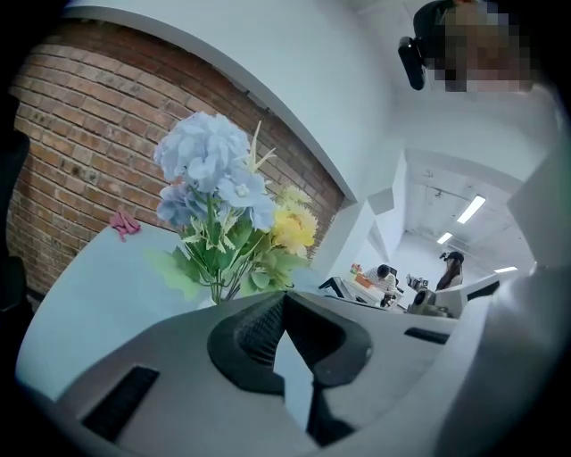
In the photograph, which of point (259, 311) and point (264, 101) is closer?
point (259, 311)

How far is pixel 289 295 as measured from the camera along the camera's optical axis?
96 millimetres

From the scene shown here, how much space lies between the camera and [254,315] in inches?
2.56

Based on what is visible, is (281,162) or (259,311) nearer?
(259,311)

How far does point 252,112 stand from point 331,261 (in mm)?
1091

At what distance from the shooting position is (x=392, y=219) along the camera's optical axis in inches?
78.92

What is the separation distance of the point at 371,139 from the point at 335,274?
118.5 centimetres

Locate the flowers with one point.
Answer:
(224, 196)

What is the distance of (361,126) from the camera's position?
74.8cm

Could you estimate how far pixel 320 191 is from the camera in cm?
91.3

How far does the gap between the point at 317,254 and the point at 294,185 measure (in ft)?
2.112

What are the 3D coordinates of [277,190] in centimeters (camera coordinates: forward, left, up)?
(70.9, 3.7, 19.0)

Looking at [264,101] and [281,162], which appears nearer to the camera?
[264,101]

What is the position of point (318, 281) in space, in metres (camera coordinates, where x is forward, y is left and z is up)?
(0.832, -0.231, -0.369)

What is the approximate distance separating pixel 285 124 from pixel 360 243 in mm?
1190

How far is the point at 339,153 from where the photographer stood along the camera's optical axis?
70.2cm

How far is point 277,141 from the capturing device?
1.984 feet

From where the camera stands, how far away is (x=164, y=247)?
0.354 m
